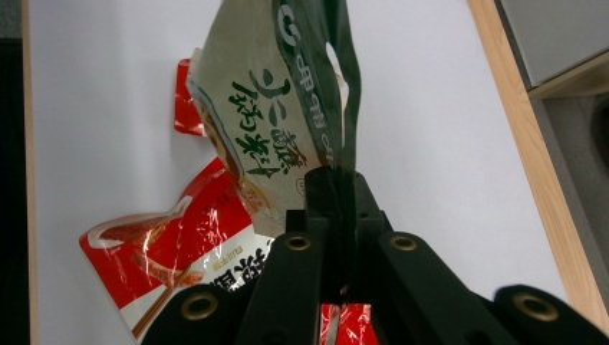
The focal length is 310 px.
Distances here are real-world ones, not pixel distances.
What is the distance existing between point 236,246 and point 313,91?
0.185 meters

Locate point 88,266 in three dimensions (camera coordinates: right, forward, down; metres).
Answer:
(-0.154, 0.222, 0.068)

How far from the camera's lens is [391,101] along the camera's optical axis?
347mm

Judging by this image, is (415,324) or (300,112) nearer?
(415,324)

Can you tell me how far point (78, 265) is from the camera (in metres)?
0.220

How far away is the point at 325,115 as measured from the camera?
89 mm

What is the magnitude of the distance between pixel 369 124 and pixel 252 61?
0.796 ft

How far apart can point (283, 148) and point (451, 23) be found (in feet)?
1.321

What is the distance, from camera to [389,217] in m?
0.309

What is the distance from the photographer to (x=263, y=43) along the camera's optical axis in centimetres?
9.4

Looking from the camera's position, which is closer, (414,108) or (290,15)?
(290,15)

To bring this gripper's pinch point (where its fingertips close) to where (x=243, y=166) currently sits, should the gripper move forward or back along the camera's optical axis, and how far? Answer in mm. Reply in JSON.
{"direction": "forward", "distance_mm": 52}

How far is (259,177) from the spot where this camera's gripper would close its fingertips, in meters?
0.058

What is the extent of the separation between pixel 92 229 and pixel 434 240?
0.988 feet

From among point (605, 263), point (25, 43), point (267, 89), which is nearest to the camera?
point (267, 89)

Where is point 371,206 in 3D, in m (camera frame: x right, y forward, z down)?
(0.019, 0.086, 0.009)

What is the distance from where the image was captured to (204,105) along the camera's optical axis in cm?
15.9

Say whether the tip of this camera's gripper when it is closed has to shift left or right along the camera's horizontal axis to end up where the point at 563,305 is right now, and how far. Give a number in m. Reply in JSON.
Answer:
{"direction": "right", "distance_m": 0.036}

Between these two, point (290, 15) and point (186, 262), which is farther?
point (186, 262)

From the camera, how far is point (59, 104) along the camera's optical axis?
24.2cm

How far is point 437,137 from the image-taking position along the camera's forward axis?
35.5 centimetres

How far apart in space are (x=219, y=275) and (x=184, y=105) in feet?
0.450

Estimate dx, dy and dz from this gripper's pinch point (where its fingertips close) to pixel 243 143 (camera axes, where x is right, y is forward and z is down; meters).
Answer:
(-0.038, 0.037, -0.020)

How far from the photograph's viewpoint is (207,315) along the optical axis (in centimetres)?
5.3

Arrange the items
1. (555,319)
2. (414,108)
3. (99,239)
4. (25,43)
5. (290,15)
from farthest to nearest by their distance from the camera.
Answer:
(414,108)
(25,43)
(99,239)
(290,15)
(555,319)

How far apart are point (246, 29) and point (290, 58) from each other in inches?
0.79

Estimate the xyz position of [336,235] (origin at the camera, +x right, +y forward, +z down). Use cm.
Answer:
(0.9, 8.2, 1.7)
